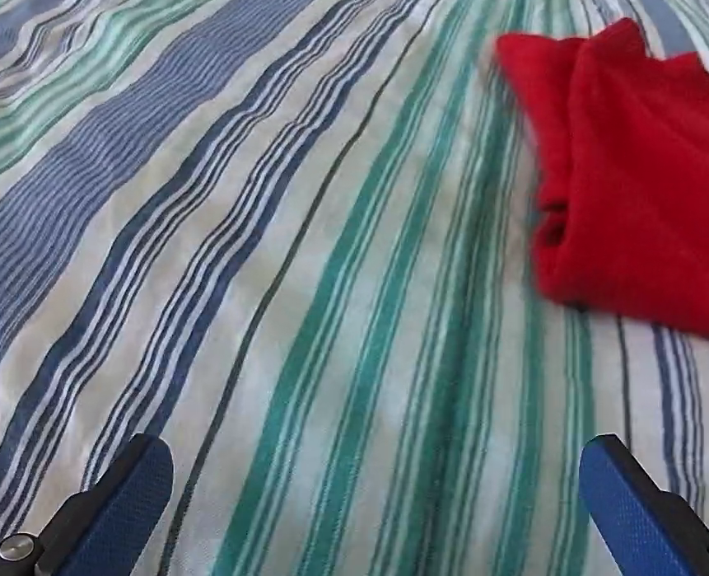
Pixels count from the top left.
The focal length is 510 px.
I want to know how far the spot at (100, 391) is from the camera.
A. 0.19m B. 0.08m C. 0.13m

C

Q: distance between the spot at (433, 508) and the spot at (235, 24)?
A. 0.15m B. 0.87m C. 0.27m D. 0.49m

C

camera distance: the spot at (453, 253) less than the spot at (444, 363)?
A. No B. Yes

A

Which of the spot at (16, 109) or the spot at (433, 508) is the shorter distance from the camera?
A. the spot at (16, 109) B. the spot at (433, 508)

B

